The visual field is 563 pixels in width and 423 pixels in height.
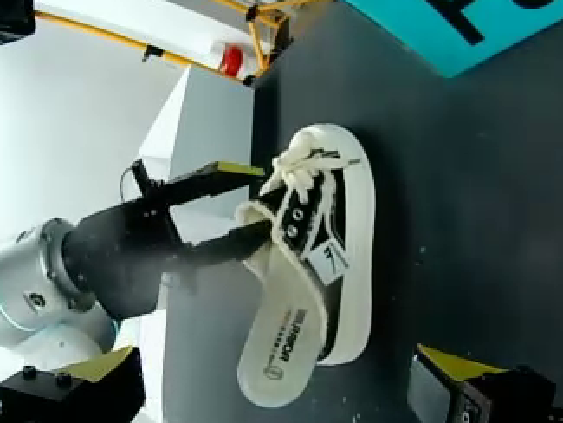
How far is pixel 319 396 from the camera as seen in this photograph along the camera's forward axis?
1.159ft

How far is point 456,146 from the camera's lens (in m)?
0.292

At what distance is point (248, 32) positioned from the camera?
227.6 centimetres

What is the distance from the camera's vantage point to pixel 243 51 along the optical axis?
238.1 centimetres

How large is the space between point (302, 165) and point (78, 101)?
6.269 ft

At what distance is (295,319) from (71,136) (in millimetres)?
1856

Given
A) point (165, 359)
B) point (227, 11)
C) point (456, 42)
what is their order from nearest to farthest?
1. point (456, 42)
2. point (165, 359)
3. point (227, 11)

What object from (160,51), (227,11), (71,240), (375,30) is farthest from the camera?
(227,11)

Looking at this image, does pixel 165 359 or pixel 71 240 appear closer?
pixel 71 240

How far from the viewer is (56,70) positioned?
1.697 meters

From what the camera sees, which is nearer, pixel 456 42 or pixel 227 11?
pixel 456 42

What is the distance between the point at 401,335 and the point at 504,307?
0.100 m

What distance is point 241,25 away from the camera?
226.2cm

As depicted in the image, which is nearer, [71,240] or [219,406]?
[71,240]

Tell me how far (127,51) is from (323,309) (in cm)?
222.8

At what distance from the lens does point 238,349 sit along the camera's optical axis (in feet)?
1.702

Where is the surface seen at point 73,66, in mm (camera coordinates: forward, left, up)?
(1765, 1201, 853)

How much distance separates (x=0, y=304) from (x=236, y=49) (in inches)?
90.79

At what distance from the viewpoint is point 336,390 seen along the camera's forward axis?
335 millimetres

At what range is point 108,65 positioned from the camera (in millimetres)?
1889

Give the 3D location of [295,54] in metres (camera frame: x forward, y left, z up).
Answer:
(0.599, -0.024, 0.274)

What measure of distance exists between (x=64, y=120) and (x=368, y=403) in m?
1.983

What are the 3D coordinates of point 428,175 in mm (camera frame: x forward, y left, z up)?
(313, -133, 33)
